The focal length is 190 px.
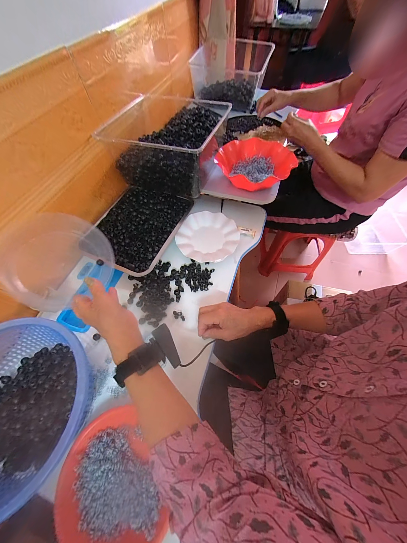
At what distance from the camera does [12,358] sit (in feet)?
1.365

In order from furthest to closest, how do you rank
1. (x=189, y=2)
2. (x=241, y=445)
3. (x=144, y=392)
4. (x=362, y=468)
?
(x=189, y=2), (x=241, y=445), (x=144, y=392), (x=362, y=468)

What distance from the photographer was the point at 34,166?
0.398 metres

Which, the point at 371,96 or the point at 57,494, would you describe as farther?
the point at 371,96

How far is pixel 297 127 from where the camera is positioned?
0.612 meters

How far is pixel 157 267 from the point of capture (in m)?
0.538

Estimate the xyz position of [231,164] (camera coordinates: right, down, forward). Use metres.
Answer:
(0.089, -0.343, 0.614)

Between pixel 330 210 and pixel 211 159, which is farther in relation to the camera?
pixel 330 210

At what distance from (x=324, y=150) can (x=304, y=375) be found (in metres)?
0.673

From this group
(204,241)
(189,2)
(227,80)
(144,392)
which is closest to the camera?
(144,392)

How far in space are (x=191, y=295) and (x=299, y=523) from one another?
0.383 meters

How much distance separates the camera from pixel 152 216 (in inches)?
22.19

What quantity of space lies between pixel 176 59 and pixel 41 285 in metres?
0.946

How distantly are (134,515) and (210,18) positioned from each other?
1.406 metres

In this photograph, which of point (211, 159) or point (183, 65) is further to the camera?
point (183, 65)

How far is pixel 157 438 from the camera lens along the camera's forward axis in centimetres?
23.6

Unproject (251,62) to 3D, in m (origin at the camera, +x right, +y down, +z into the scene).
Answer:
(0.275, -1.202, 1.107)

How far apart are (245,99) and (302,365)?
103.6 cm

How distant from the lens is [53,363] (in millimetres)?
409

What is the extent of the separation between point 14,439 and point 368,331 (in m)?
0.631

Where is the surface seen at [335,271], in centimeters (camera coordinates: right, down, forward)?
(87.6, 0.1, 127.3)

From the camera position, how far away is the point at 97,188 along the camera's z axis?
1.814 ft

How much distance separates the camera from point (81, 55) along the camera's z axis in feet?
1.355
